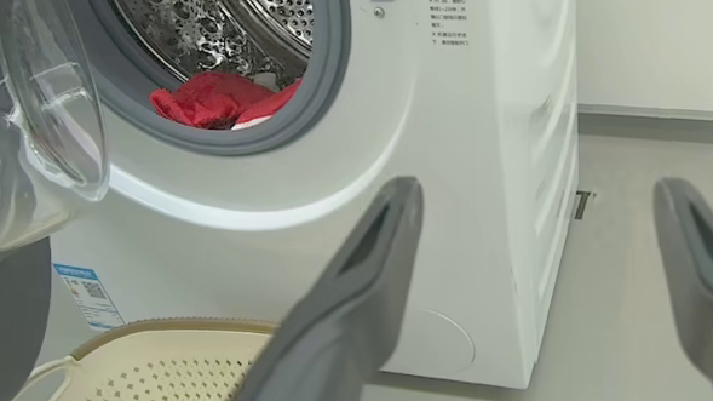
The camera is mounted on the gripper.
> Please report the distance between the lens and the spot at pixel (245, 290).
69.0 cm
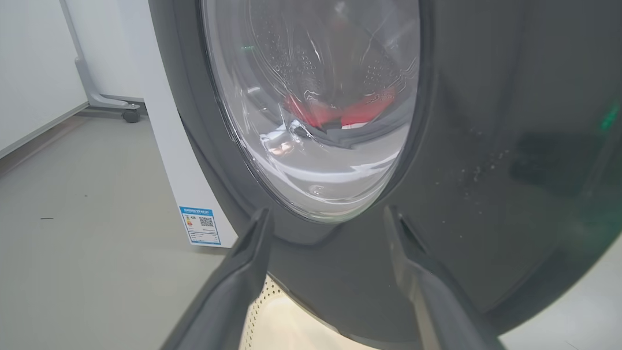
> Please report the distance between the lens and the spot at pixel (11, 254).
46.3 cm
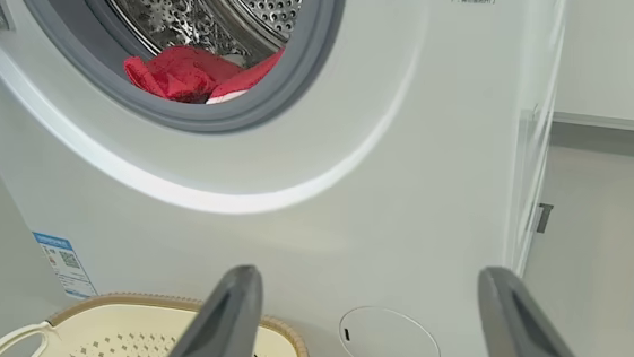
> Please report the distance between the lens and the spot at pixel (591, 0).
88.3 cm
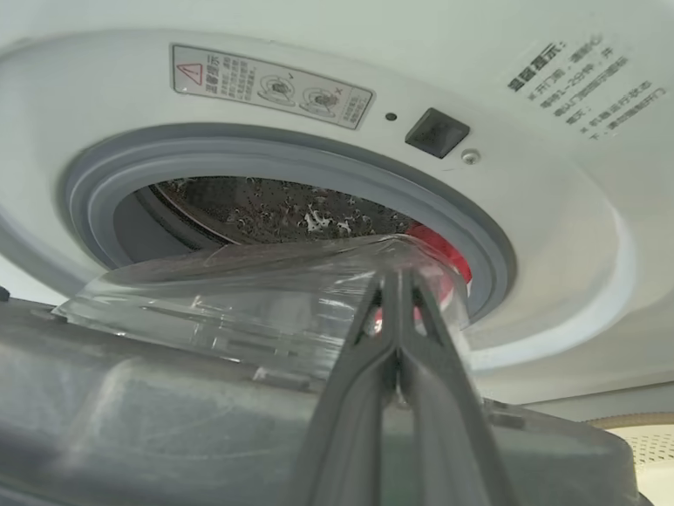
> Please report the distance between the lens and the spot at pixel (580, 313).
27.6 cm
